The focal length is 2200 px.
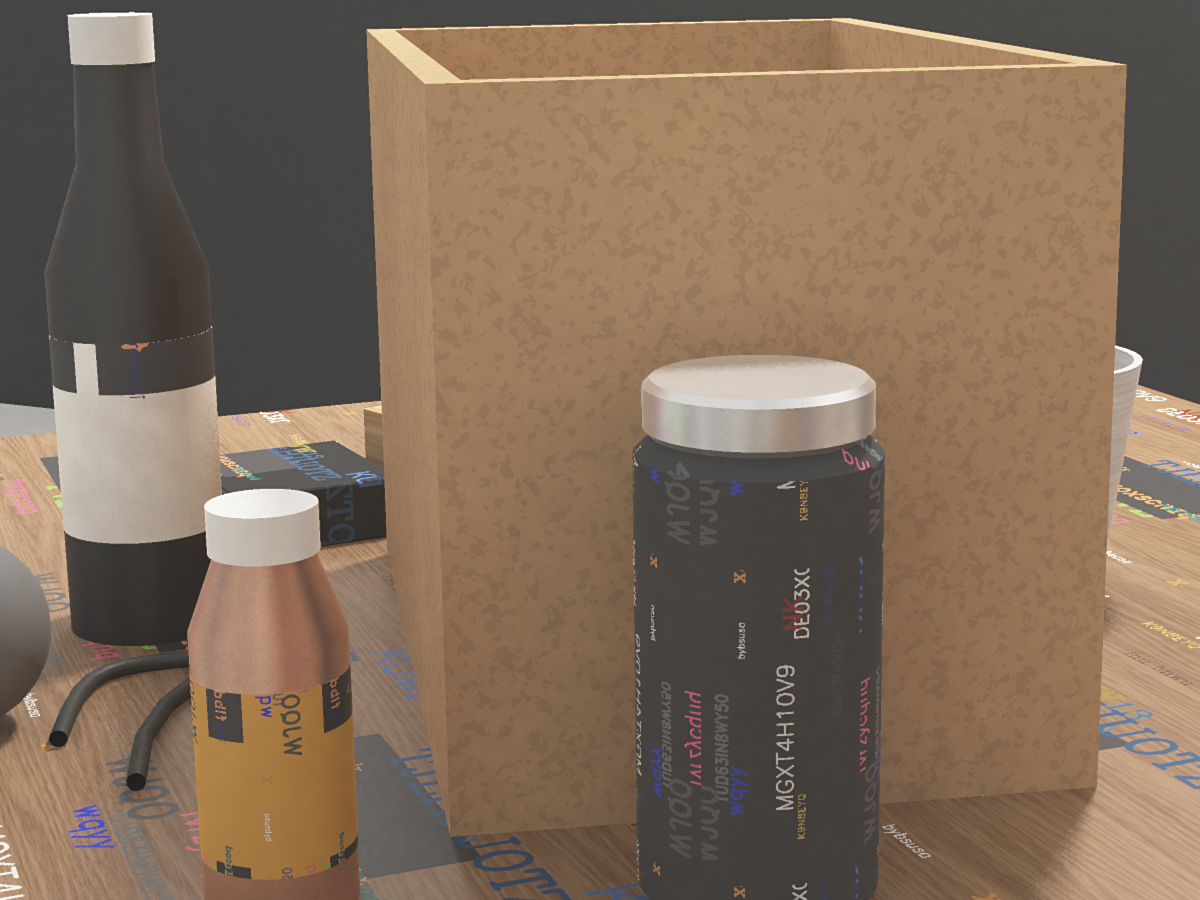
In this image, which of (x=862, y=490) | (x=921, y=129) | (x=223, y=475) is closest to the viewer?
(x=862, y=490)

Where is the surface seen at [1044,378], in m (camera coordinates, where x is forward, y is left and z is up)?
(0.644, -0.130, 0.021)

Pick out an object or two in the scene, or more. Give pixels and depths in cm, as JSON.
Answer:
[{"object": "jar", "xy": [758, 630], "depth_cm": 55.5}]

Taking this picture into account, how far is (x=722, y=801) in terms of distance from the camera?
56.8 cm

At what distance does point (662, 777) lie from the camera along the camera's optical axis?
57.8 centimetres

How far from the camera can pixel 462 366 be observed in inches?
24.28

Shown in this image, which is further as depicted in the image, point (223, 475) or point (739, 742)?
point (223, 475)

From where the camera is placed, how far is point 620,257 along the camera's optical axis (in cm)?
61.6

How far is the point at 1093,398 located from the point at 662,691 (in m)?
0.169

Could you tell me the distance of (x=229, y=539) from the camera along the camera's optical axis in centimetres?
57.3

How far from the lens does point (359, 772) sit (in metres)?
0.699

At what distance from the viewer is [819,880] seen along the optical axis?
57.4cm

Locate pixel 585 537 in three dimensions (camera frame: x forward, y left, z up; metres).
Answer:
(0.634, 0.004, -0.025)

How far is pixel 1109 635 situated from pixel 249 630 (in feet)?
1.228

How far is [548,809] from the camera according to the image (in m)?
0.652

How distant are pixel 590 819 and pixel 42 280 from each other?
4571 millimetres

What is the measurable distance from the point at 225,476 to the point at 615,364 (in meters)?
0.382

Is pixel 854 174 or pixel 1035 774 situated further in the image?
pixel 1035 774
